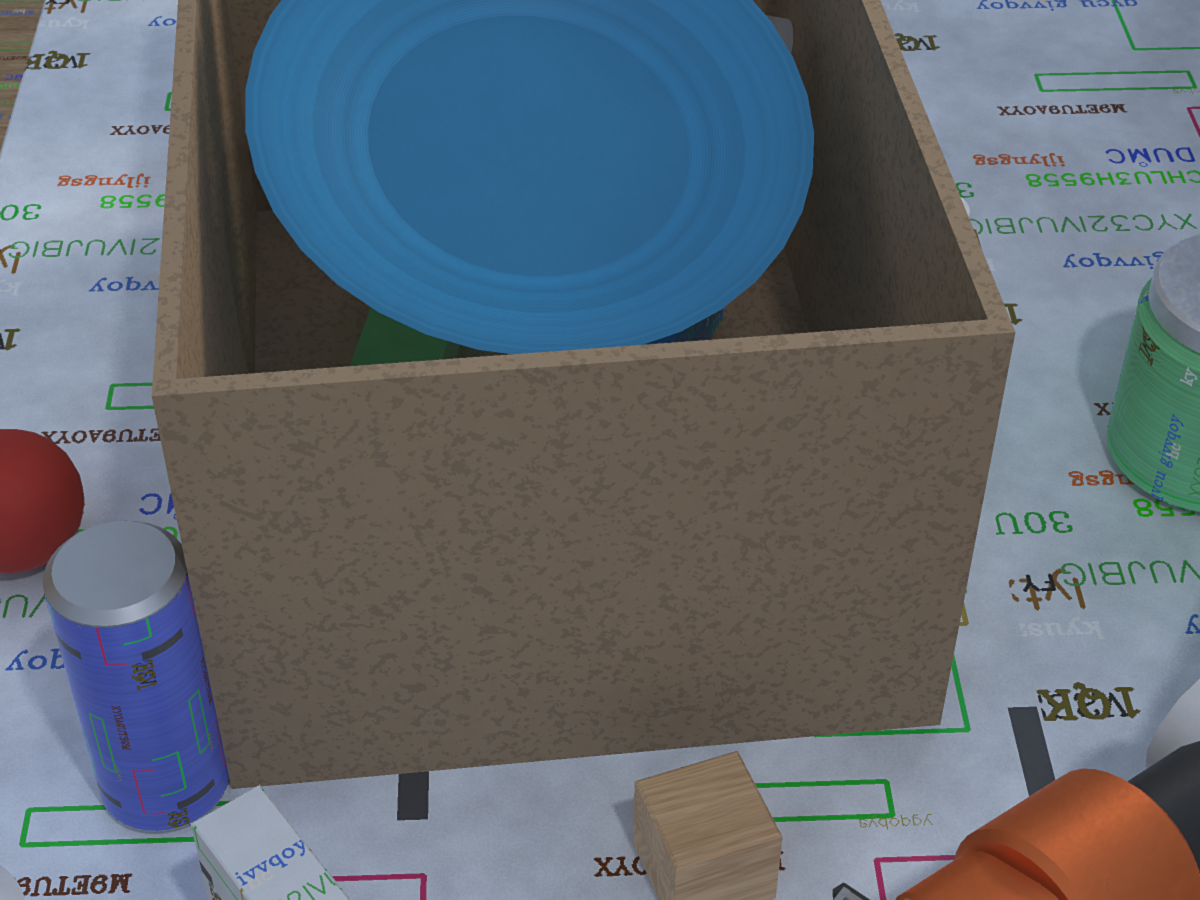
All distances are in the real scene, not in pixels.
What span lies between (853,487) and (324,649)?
213 millimetres

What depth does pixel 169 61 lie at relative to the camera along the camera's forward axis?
1228 mm

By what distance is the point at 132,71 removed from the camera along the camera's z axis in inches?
48.02

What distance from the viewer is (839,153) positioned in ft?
3.067

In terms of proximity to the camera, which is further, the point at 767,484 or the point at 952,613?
the point at 952,613

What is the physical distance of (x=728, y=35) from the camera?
0.885 meters

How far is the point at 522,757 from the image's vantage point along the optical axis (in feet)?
2.764

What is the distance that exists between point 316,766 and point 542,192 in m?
0.257

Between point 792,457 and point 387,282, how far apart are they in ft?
0.595

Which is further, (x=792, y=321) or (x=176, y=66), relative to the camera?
(x=792, y=321)

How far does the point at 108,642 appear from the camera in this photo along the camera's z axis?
0.733 metres

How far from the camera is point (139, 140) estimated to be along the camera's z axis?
3.831ft

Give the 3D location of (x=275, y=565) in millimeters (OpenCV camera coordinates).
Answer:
(-120, 43, 746)

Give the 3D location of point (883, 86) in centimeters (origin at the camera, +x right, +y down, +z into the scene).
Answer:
(11.8, -15.2, 84.0)

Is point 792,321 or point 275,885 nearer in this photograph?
point 275,885

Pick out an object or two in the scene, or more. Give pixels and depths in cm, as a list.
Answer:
- can (138, 673): 74.7 cm

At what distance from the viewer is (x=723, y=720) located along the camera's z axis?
33.11 inches

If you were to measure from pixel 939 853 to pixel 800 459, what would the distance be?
0.187 meters
